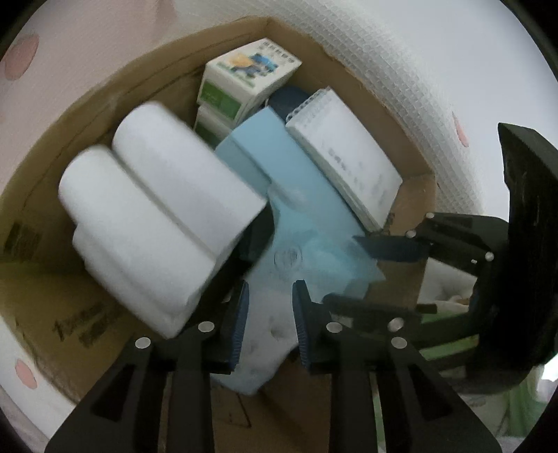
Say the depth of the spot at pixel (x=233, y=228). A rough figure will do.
12 centimetres
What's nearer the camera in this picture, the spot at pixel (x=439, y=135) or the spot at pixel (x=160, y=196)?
the spot at pixel (x=160, y=196)
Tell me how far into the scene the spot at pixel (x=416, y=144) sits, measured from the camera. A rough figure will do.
20 centimetres
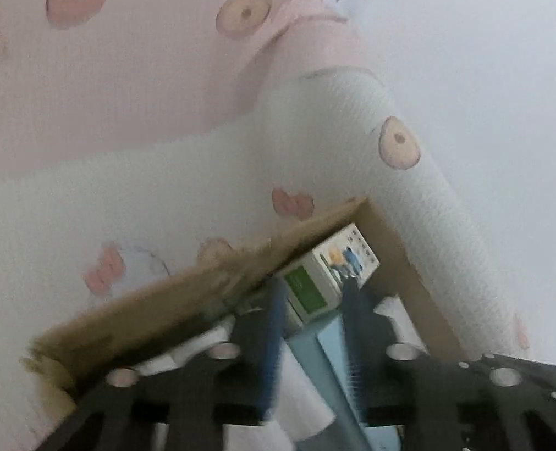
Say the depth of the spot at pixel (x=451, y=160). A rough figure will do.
39 centimetres
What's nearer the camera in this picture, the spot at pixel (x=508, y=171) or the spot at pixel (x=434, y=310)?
the spot at pixel (x=434, y=310)
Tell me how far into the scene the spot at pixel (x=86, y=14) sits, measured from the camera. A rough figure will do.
25 centimetres
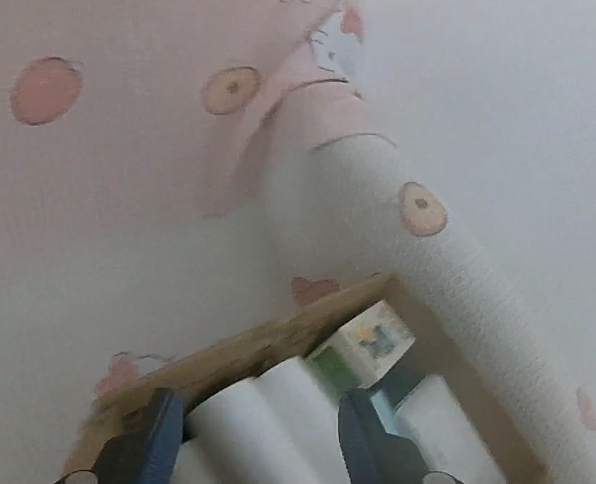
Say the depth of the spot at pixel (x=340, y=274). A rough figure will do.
44 centimetres
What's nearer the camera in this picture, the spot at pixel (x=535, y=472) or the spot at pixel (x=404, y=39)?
the spot at pixel (x=535, y=472)
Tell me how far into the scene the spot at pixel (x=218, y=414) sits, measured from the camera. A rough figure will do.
20 centimetres
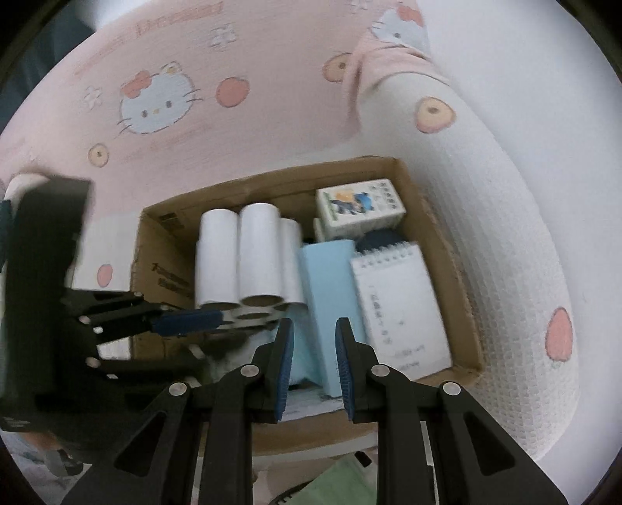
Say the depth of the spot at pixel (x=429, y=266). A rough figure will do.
23 centimetres
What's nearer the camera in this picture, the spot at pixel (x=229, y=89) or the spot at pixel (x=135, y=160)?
the spot at pixel (x=229, y=89)
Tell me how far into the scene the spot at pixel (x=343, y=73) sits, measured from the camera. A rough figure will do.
32 centimetres
